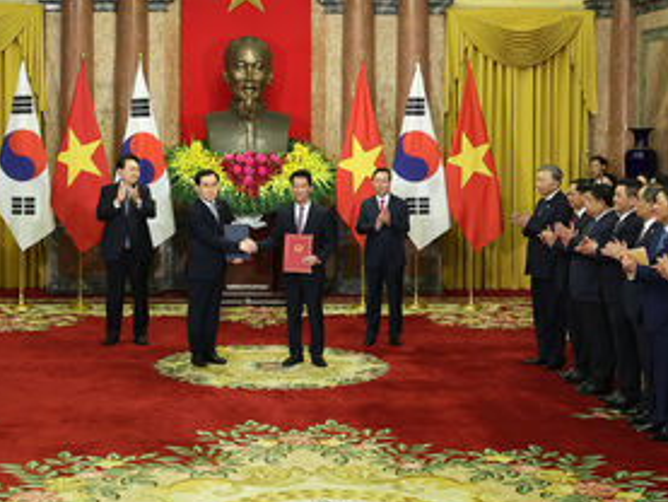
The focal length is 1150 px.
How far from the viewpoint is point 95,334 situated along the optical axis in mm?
9660

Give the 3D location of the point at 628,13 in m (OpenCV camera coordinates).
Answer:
(3.13, -2.55, 12.50)

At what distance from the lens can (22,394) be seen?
7361 millimetres

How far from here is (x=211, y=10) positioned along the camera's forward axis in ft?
40.9

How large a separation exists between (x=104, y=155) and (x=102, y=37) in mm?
1610

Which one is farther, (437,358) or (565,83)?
(565,83)

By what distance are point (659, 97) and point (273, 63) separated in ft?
13.3

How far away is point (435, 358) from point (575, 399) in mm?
1512

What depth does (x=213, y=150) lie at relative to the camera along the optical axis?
39.4 ft

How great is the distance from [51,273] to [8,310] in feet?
4.43

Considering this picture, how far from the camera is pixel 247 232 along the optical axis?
880 centimetres

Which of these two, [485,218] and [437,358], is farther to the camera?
[485,218]

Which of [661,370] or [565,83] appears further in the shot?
[565,83]

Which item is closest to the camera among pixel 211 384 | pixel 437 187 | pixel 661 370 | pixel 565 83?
pixel 661 370

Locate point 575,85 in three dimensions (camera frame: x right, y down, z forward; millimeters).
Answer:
(2611, -1814, 12756)

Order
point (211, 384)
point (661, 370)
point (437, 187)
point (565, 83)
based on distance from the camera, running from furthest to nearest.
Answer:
point (565, 83) → point (437, 187) → point (211, 384) → point (661, 370)

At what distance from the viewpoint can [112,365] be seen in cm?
838

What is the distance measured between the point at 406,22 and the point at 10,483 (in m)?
8.00

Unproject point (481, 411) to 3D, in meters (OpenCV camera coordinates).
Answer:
(0.89, 0.97, 7.24)

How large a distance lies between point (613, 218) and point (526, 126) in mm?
5262

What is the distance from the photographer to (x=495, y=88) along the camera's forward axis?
12703 mm

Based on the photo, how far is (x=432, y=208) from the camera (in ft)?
35.4

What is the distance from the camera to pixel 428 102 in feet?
38.9
